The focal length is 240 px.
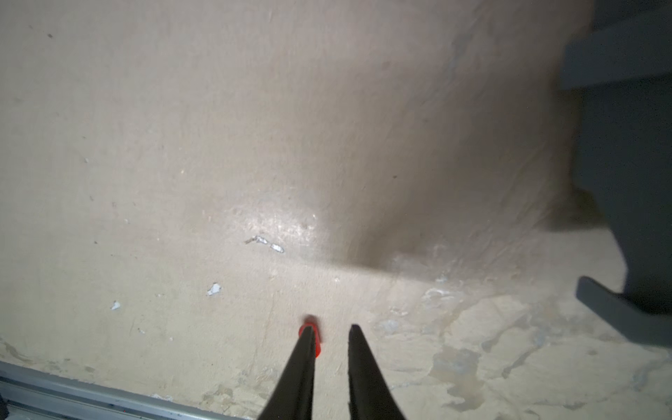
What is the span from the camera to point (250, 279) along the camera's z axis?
14.1 centimetres

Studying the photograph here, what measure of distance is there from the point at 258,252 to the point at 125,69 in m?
0.108

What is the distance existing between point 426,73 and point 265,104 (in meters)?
0.072

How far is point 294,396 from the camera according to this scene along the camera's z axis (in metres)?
0.063

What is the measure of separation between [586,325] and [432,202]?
0.336ft

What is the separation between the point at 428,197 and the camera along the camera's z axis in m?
0.112

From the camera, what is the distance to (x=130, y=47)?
0.371 ft

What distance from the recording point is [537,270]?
11.5 centimetres

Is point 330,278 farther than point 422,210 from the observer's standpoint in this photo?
Yes

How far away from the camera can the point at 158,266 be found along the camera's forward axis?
149 mm

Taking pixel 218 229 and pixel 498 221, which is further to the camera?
pixel 218 229

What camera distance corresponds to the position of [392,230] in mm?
119

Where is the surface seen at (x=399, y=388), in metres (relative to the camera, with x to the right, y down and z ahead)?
(0.043, 0.108, 0.151)

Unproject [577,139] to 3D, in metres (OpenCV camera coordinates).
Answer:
(0.100, -0.026, 0.096)

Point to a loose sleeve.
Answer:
(317, 353)

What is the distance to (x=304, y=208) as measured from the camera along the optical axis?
123mm

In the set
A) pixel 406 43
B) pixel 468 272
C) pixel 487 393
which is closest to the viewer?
pixel 406 43

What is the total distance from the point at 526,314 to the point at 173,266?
8.00 inches
